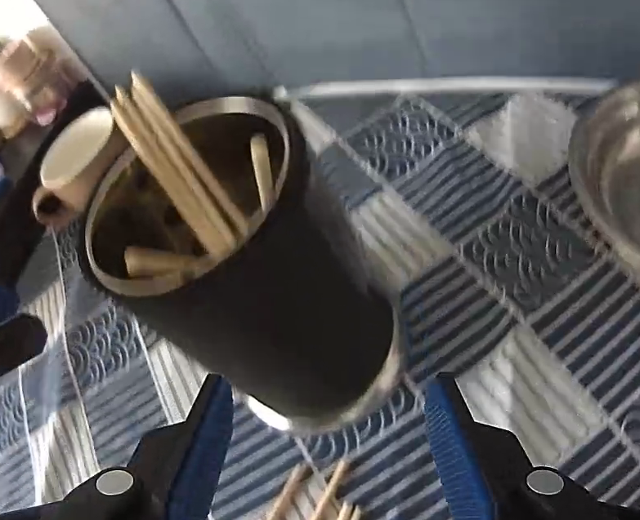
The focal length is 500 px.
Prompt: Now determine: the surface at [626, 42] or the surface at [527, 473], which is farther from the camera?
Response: The surface at [626, 42].

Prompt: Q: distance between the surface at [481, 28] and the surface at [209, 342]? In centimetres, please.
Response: 29.9 centimetres.

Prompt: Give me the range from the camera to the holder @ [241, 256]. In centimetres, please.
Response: 16.7 centimetres.

